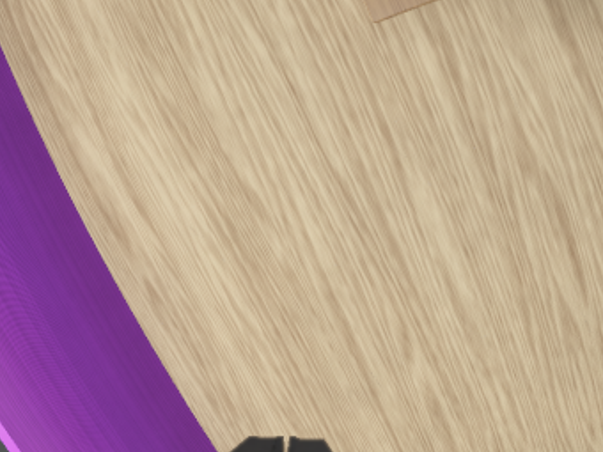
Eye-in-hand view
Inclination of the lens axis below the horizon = 64 degrees
